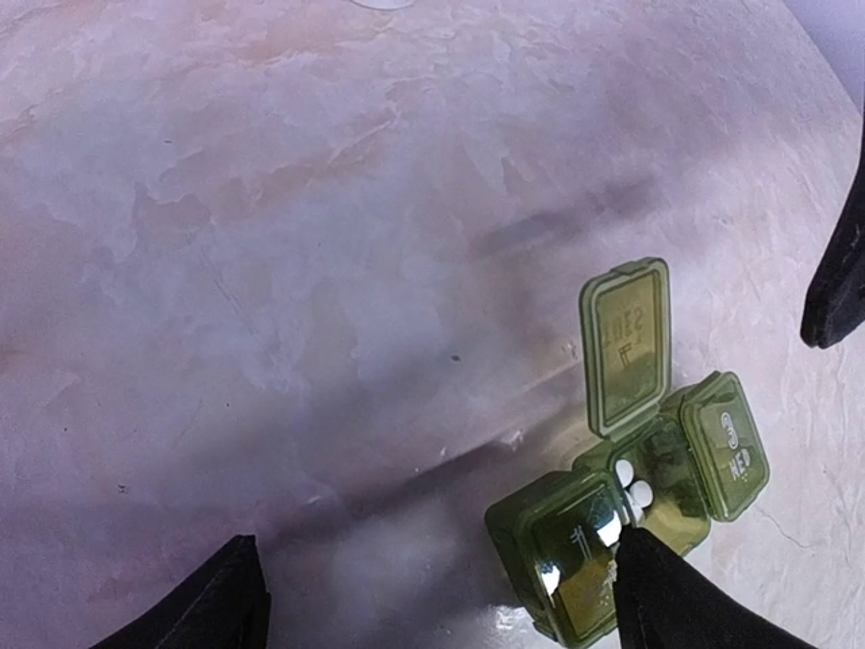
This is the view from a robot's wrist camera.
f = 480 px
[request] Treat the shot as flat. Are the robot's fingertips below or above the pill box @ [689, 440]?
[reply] below
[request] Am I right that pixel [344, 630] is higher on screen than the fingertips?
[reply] no
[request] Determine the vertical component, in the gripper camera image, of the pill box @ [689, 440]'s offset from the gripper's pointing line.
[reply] up 0.8 centimetres
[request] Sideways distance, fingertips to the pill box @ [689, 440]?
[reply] right 6.9 centimetres
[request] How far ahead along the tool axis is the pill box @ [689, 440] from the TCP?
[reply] 2.7 centimetres
